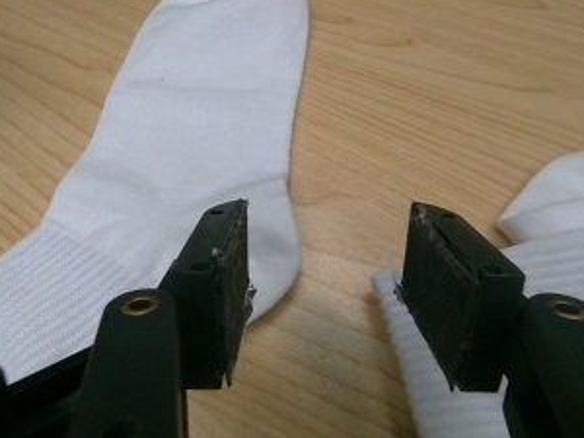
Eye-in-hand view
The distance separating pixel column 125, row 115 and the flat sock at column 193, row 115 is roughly 1.1 inches.
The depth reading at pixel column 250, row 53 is 7.5 inches.
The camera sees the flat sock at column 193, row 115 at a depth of 6.8 inches.
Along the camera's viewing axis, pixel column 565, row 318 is 2.6 inches out.
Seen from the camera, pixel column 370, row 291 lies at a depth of 5.3 inches.
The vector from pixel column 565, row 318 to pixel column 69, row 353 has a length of 4.9 inches.
